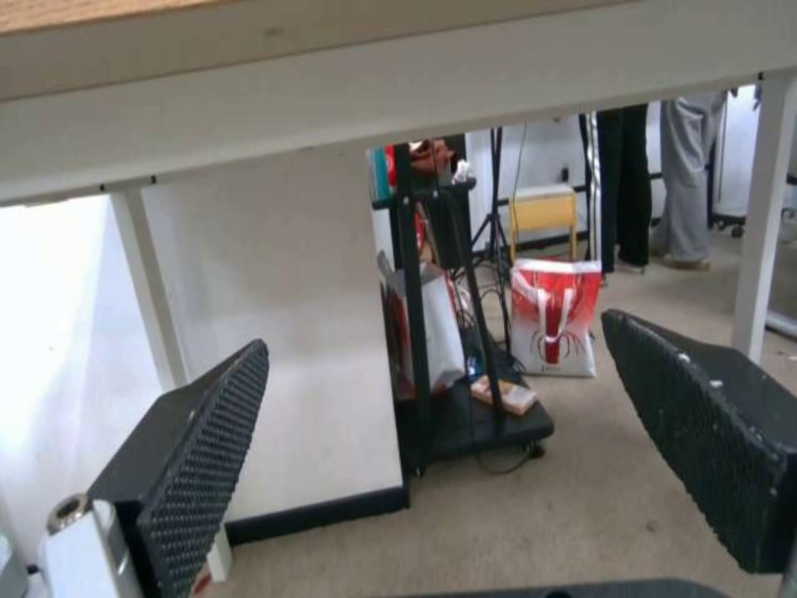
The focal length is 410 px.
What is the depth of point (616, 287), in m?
2.132
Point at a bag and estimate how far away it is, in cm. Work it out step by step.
Location: (554, 293)
Opposite edges: (511, 316), (591, 319)
Size in pixels = √((591 - 511)² + (319 - 316)²) = 80 px
True size ≈ 26.2 cm
Distance = focal length · true size / size in pixels = 410 · 26.2 / 80 = 134.3 cm
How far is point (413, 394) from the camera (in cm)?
126.4
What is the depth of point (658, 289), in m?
2.024
